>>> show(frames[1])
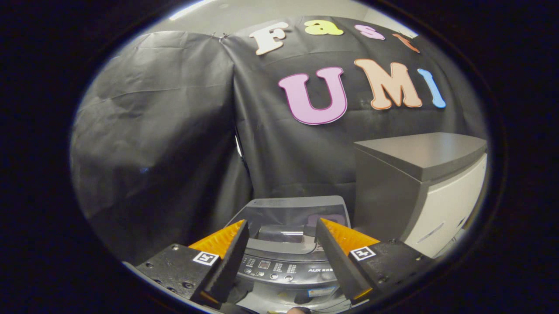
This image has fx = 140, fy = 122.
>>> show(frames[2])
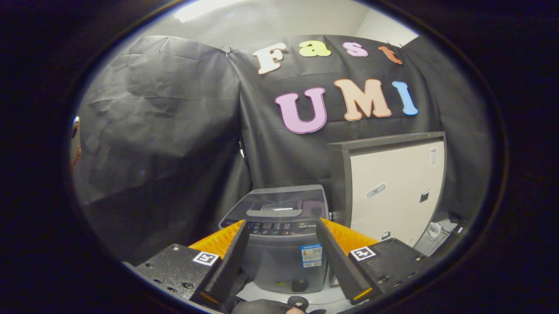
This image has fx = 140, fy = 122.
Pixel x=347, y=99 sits 0.339 m from the camera.
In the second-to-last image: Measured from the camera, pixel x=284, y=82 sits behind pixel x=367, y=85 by 0.063 m.
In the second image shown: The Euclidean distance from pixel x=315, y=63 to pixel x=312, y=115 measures 0.204 m.
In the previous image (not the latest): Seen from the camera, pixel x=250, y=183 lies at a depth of 0.411 m.
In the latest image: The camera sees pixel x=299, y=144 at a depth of 0.411 m.
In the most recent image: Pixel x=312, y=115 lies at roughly 0.383 m from the camera.
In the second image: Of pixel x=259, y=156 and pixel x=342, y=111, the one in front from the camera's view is pixel x=342, y=111.
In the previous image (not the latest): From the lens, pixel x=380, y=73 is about 0.222 m away.
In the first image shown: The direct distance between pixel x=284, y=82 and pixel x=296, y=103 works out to 0.076 m.
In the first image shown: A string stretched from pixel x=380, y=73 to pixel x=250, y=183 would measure 0.511 m.
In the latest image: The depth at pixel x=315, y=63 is 0.332 m.
